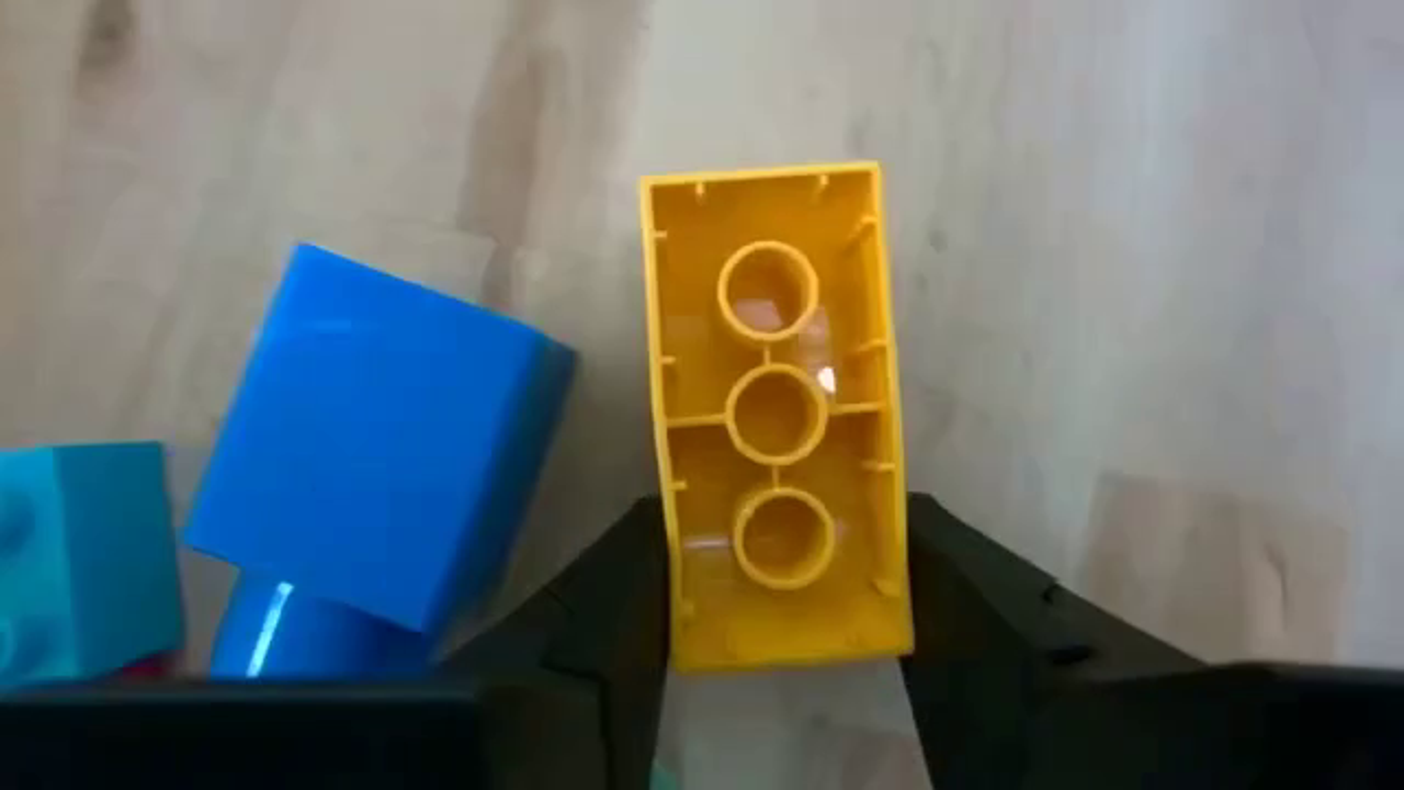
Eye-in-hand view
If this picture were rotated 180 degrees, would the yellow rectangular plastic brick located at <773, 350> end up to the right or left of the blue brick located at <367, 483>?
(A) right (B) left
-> B
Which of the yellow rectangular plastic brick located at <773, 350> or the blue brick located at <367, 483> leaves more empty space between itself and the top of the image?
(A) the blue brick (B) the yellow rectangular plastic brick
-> A
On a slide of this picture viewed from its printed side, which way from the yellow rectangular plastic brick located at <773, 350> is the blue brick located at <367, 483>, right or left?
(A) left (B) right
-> A
